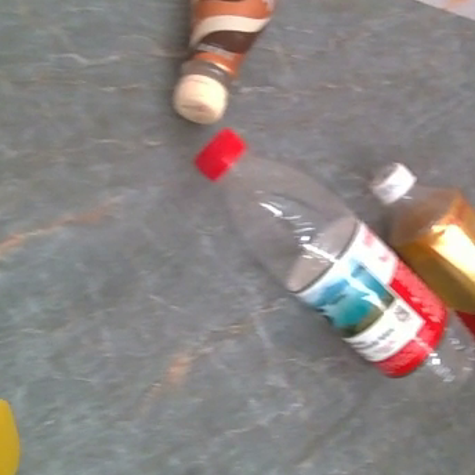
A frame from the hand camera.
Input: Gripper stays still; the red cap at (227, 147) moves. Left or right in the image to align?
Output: right
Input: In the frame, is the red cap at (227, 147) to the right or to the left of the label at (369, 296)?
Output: left
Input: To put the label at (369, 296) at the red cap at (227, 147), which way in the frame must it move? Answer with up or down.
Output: up
